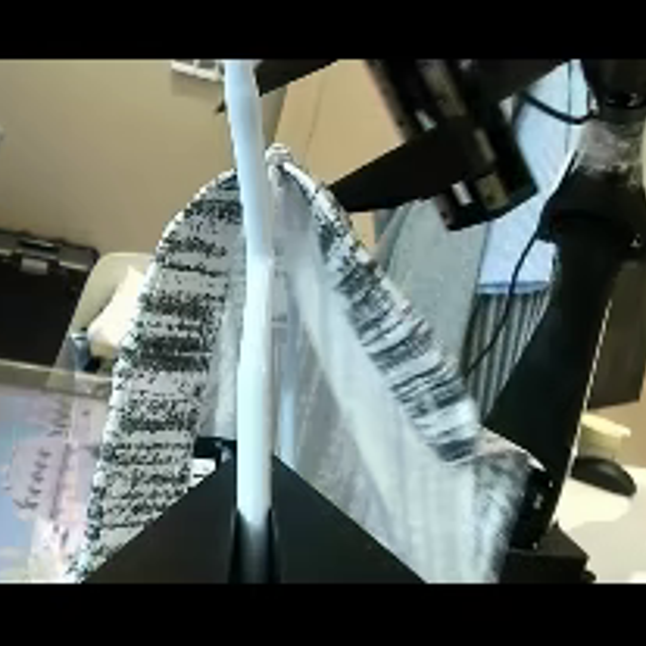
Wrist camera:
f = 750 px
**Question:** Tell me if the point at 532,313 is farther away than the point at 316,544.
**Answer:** Yes

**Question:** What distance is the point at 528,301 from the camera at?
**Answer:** 95.1 cm

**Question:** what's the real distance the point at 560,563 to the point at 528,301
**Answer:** 38.4 cm

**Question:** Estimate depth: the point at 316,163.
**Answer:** 215.9 cm

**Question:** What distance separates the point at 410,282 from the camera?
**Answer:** 114.0 cm

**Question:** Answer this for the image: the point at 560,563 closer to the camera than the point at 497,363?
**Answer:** Yes

